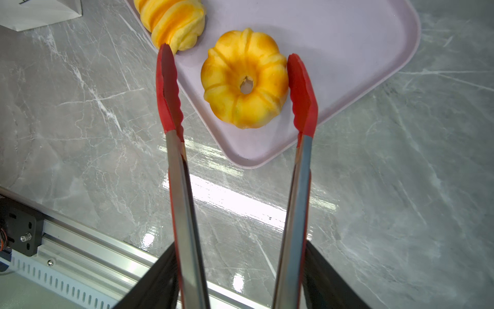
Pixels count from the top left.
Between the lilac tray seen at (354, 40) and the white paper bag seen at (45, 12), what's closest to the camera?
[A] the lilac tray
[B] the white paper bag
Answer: [A]
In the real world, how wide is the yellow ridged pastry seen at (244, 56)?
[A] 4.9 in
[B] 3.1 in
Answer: [B]
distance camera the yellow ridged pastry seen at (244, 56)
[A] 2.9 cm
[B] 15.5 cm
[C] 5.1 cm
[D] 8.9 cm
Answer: [B]
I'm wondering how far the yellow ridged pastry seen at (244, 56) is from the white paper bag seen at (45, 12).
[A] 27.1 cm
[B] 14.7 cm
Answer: [A]
